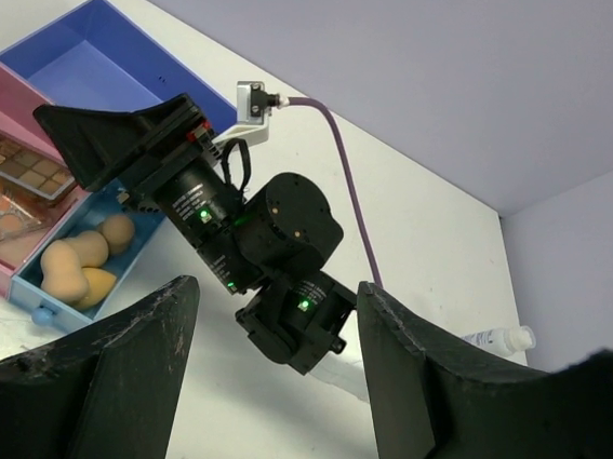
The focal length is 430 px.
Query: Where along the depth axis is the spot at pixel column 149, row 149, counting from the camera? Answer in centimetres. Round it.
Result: approx. 30 cm
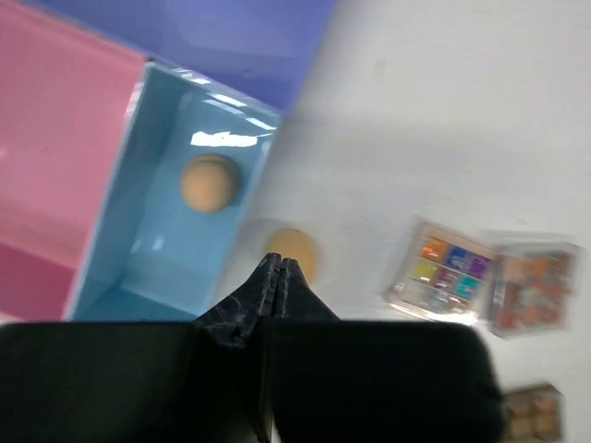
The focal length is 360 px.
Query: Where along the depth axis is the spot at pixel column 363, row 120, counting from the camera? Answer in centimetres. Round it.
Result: approx. 26 cm
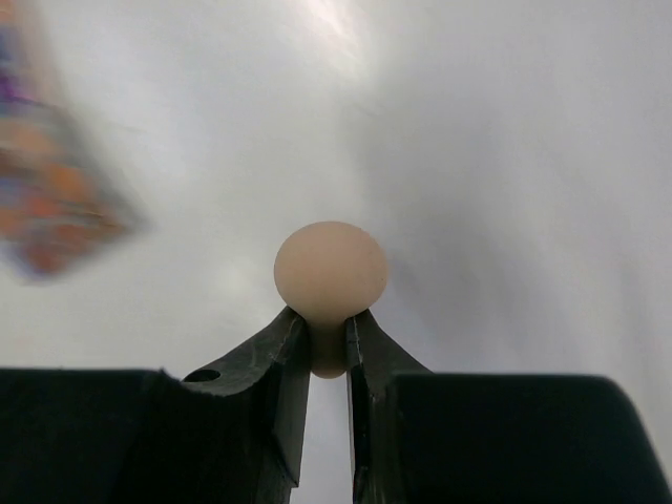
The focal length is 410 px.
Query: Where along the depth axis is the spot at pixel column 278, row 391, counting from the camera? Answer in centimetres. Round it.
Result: approx. 8 cm
